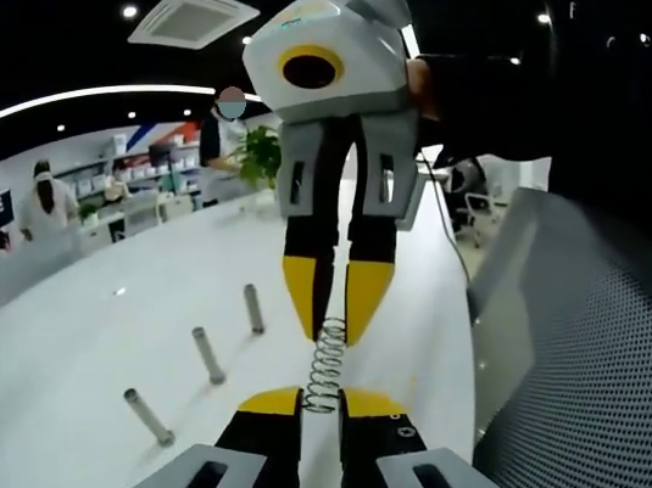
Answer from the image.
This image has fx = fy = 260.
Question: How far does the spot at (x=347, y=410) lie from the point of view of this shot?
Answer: 7.9 centimetres

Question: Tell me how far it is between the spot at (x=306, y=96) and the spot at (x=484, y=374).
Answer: 27.0 centimetres

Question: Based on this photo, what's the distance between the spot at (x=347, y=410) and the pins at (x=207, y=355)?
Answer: 15.9 centimetres

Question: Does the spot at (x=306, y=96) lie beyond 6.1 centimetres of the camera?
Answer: Yep

